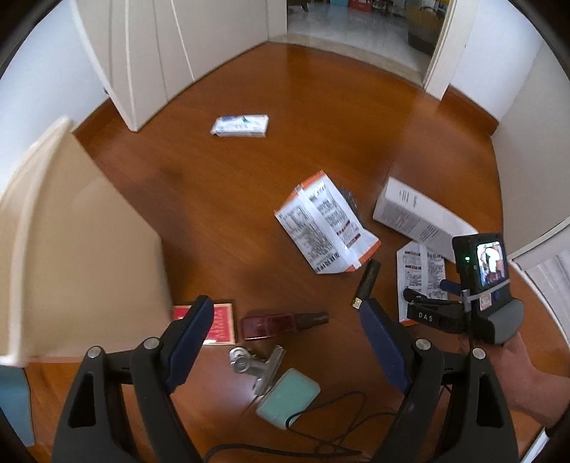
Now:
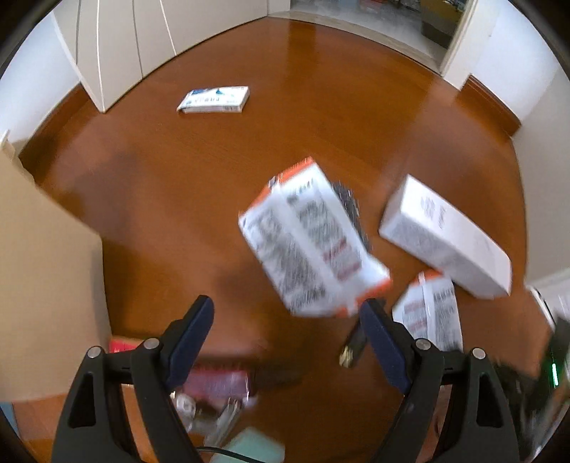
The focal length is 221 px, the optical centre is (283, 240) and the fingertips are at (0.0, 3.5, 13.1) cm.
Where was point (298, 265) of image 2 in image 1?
[320, 240]
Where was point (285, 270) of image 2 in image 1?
[311, 244]
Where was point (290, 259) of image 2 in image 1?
[314, 236]
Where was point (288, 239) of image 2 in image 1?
[313, 224]
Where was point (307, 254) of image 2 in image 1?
[325, 232]
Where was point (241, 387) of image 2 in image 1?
[286, 328]
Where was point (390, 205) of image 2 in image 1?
[379, 199]
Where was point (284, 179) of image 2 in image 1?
[306, 185]
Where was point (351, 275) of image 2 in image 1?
[355, 241]
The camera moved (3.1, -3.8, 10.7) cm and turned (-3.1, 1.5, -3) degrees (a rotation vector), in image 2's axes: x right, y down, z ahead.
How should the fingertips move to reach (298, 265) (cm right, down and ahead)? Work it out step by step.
Match in image 1: (320, 240)
Lens distortion: small
With the camera's turn undone = (320, 240) rotated by (3.1, -1.5, 3) degrees = (314, 230)
Shift in y = 230 − 265 = -35 px
Pixels from centre = 230 − 240 = -10 px
Depth = (focal length × move down − pixels from centre × move ahead) / shift = (221 × (-3.8) − (-10) × 10.7) / (-35) = (-839.8 − (-107)) / (-35) = -732.8 / (-35) = 20.9 cm
Right of the camera = (x − centre x) × depth / focal length = (298 − 283) × 20.9 / 221 = 1.4 cm
Down from the camera = (y − centre y) × depth / focal length = (265 − 240) × 20.9 / 221 = 2.4 cm
From the fingertips = (right, down, depth) − fingertips = (1.4, 2.4, 20.9) − (0.0, 3.5, 13.1) = (1.4, -1.1, 7.8) cm
Between the fingers? no
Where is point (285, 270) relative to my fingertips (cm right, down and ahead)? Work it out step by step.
Match in image 1: (311, 244)
Lens distortion: small
With the camera's turn undone = (311, 244) rotated by (3.1, -1.5, 3) degrees = (305, 233)
Shift in y = 233 − 270 = -37 px
Pixels from centre = 233 − 240 = -7 px
Depth = (focal length × move down − pixels from centre × move ahead) / shift = (221 × (-3.8) − (-7) × 10.7) / (-37) = (-839.8 − (-74.9)) / (-37) = -764.9 / (-37) = 20.7 cm
Right of the camera = (x − centre x) × depth / focal length = (285 − 283) × 20.7 / 221 = 0.2 cm
Down from the camera = (y − centre y) × depth / focal length = (270 − 240) × 20.7 / 221 = 2.8 cm
From the fingertips = (right, down, depth) − fingertips = (0.2, 2.8, 20.7) − (0.0, 3.5, 13.1) = (0.2, -0.7, 7.6) cm
Between the fingers? no
